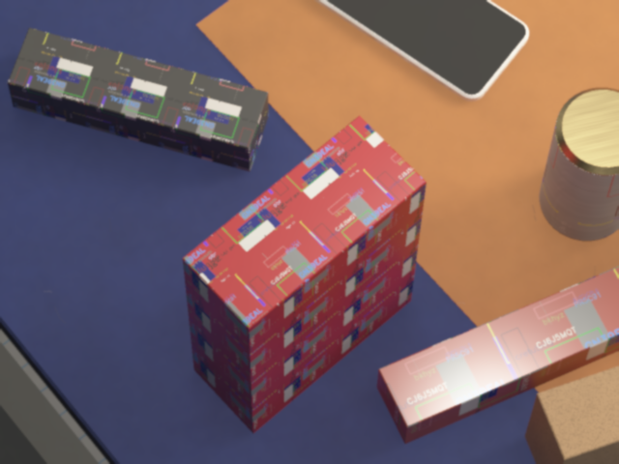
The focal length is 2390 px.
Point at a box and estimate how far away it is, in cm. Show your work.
Position in the image: (139, 99)
Edge pixels: (14, 65), (262, 133)
Apparent size = √((262 − 14)² + (133 − 65)²) = 257 px
Actual size ≈ 18.5 cm
Distance = focal length × actual size / apparent size = 2390 × 18.5 / 257 = 172.0 cm
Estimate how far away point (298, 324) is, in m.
1.536
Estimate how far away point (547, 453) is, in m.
1.598
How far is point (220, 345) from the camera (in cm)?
155.9
